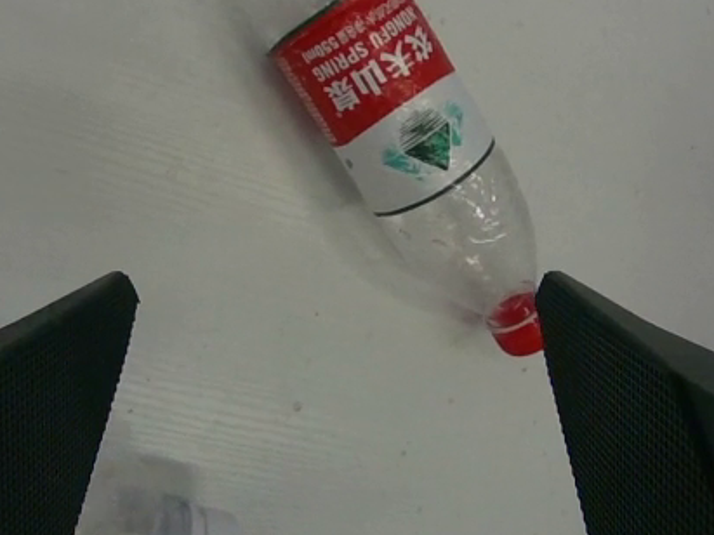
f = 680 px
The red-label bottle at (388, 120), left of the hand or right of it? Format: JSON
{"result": "right"}

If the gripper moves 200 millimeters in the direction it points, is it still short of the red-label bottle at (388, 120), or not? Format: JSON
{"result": false}

